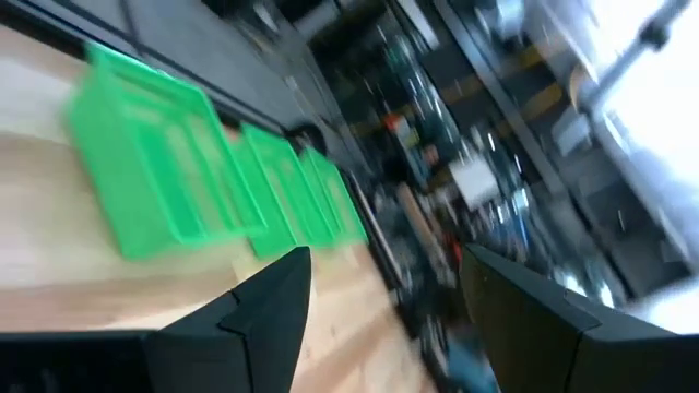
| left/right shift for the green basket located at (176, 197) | 17.2 cm to the left |
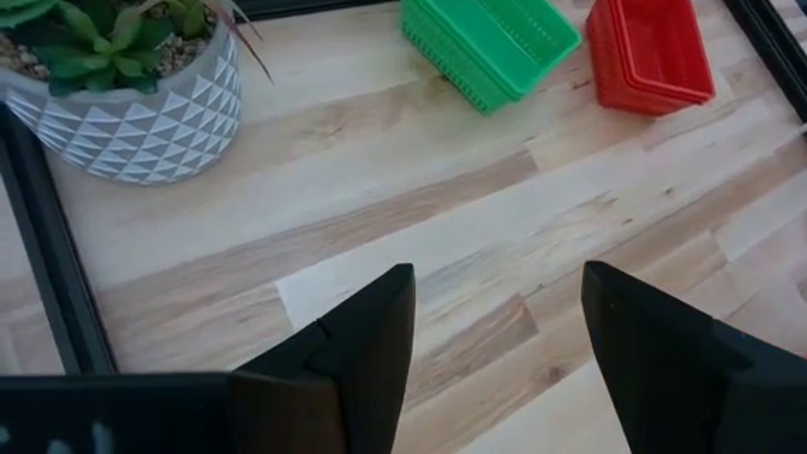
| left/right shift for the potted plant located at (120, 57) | 18.3 cm to the left |
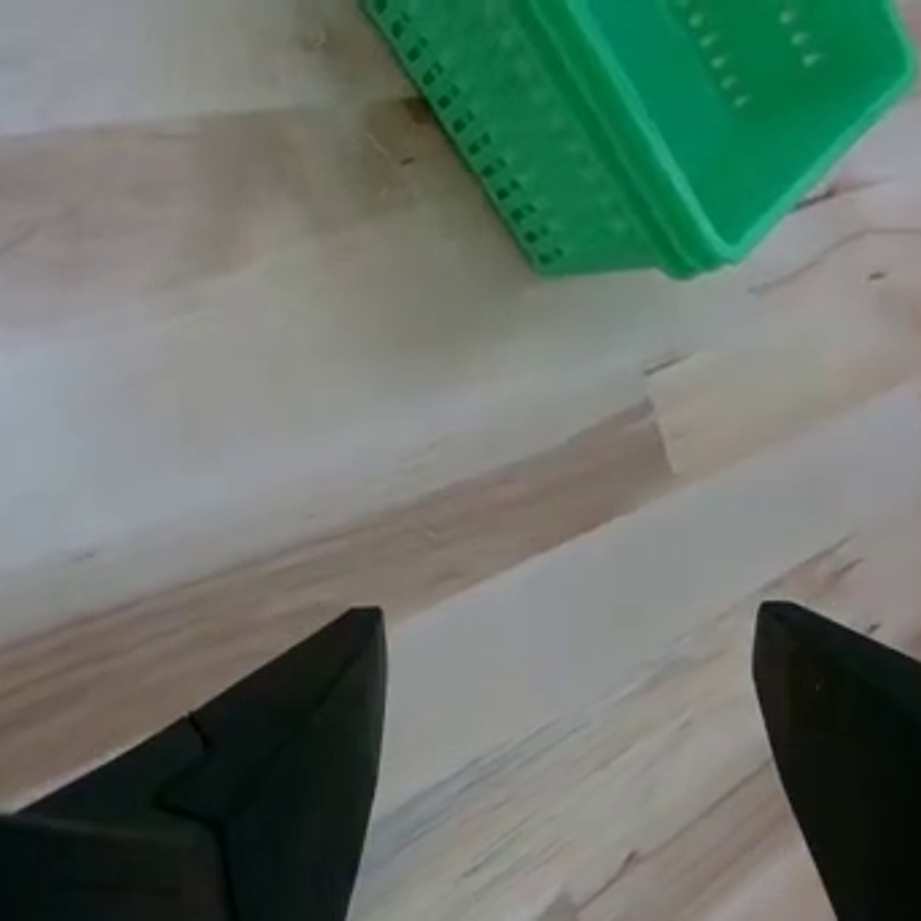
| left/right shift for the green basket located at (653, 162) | 2.5 cm to the right |
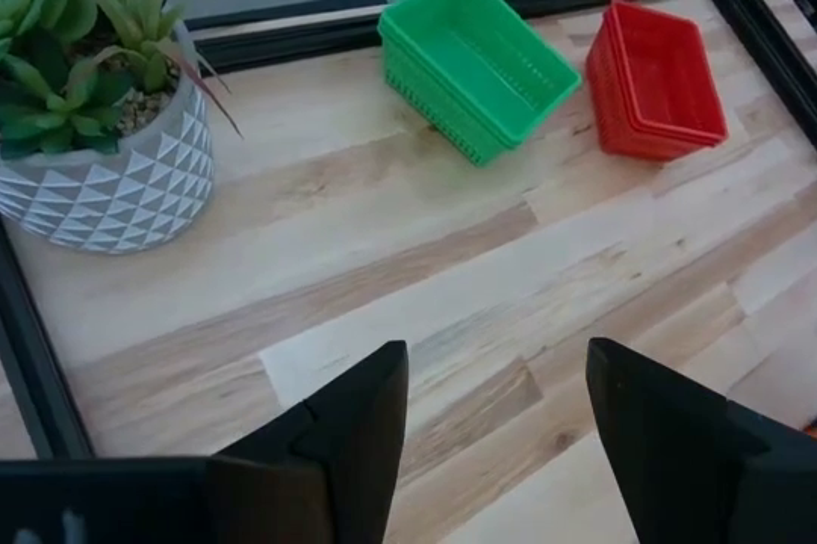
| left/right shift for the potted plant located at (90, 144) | 18.5 cm to the left |
